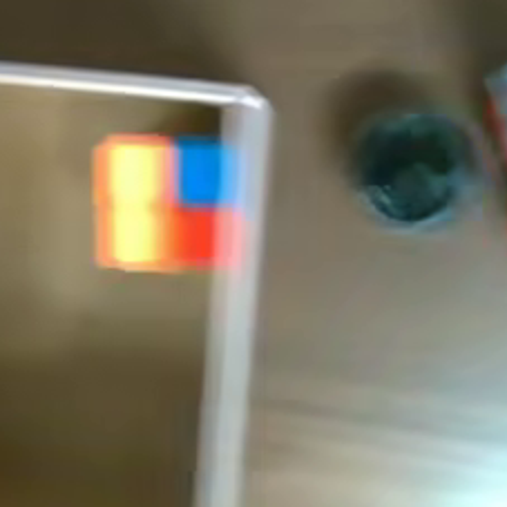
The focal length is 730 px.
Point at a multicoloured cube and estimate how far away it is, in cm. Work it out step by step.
Location: (161, 175)
Edges: (166, 137), (166, 271)
Span in the image = 271 − 137 = 134 px
Physical span ≈ 5.2 cm
Distance from the camera = focal length × physical span ÷ span in the image = 730 × 5.2 ÷ 134 = 28.3 cm
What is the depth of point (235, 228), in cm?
23.9
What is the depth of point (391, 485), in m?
0.346
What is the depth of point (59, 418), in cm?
34.8
